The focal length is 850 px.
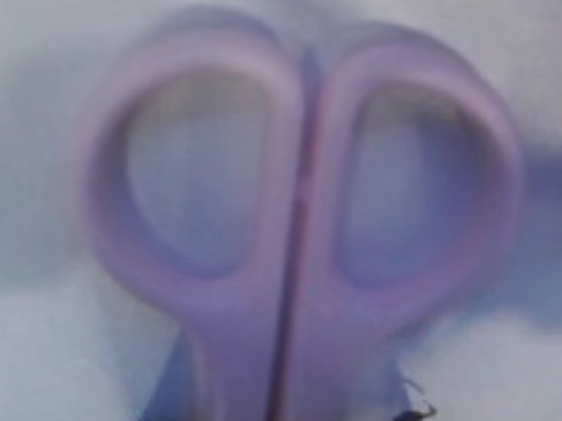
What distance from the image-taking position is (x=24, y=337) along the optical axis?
0.353ft

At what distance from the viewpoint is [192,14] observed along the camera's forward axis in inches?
3.68

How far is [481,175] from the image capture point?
10.4 cm

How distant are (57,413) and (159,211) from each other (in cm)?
3.4

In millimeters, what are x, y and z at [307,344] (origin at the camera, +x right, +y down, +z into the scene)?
(3, 17, 107)

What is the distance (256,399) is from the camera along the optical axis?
0.362 feet

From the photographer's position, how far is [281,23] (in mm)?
94

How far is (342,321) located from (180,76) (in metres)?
0.037

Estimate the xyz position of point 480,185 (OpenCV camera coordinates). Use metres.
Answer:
(0.024, -0.003, 0.105)

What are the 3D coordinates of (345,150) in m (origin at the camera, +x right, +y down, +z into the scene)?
(0.007, -0.007, 0.098)

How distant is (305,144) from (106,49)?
2.4 centimetres

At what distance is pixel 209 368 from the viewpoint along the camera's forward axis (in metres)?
0.108

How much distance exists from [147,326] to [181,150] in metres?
0.025

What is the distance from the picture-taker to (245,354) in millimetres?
107

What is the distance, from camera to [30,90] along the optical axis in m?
0.095

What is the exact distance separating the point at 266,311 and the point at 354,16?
36 mm

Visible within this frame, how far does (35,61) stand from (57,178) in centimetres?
1.4

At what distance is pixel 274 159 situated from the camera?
0.317 feet
